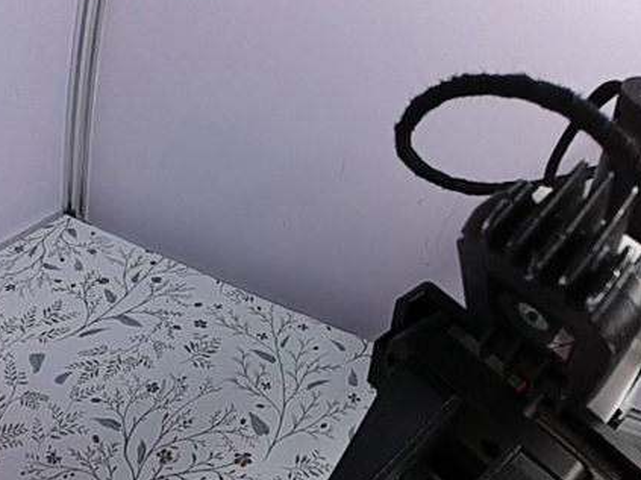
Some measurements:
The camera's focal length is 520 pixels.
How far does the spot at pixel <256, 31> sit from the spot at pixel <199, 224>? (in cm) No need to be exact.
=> 30 centimetres
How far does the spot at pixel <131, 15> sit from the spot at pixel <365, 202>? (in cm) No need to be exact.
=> 43 centimetres
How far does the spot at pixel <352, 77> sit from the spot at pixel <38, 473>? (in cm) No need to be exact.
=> 55 centimetres
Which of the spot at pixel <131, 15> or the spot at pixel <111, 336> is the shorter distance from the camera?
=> The spot at pixel <111, 336>
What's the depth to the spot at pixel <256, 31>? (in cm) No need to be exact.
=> 62 centimetres
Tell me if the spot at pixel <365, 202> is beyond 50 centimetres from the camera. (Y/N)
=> Y
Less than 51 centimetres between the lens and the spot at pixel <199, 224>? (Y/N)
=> N
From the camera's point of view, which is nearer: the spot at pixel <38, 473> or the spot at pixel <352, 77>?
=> The spot at pixel <38, 473>
